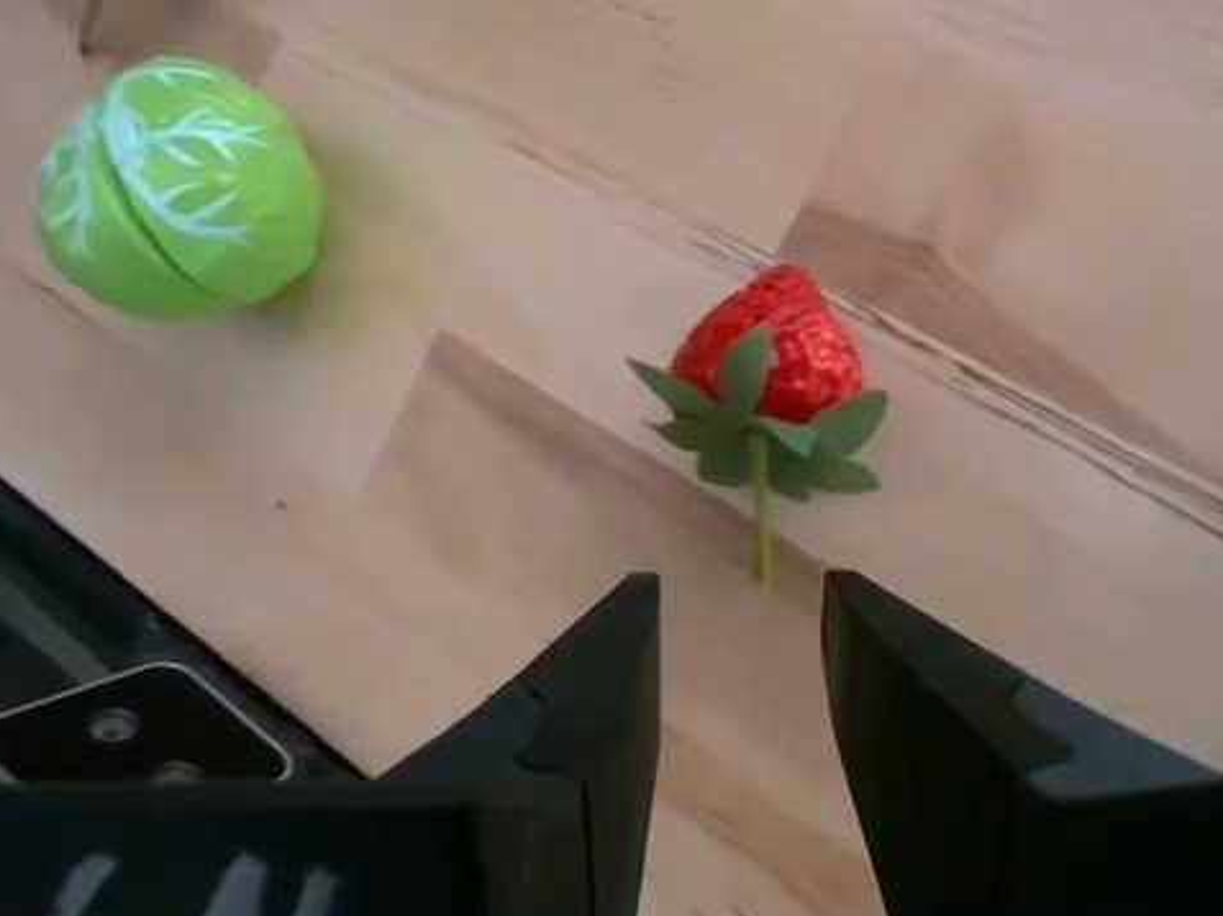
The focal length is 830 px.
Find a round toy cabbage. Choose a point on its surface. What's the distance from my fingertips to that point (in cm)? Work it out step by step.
Where the fingertips would meet: pixel (754, 603), depth ≈ 10.9 cm
Round toy cabbage: pixel (178, 186), depth ≈ 14.7 cm
Forward = object depth − fingertip depth = 14.7 − 10.9 = 3.8 cm
Right of the fingertips ≈ -9.9 cm
Down from the fingertips ≈ -6.8 cm
Distance = √(forward² + right² + down²) = √(3.8² + (-9.9)² + (-6.8)²) = 12.6 cm
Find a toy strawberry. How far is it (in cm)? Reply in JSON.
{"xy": [765, 355], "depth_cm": 12.2}
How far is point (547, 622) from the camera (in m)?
0.168
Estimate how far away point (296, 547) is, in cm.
18.6
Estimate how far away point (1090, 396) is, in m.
0.132
